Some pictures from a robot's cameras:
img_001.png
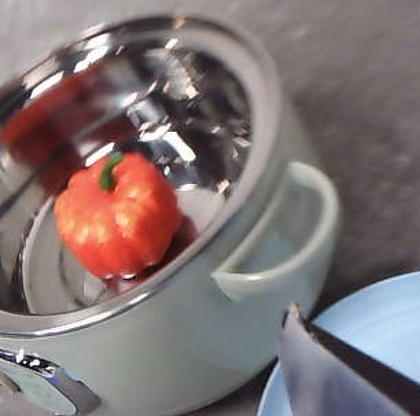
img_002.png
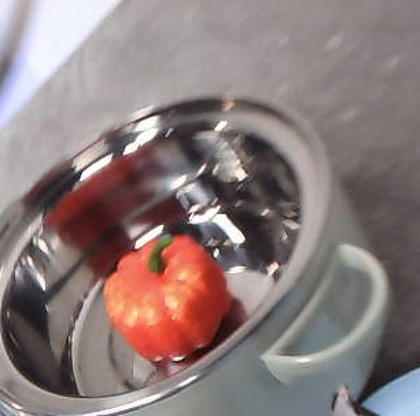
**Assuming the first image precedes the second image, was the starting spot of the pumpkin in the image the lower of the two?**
no

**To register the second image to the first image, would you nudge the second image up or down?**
up

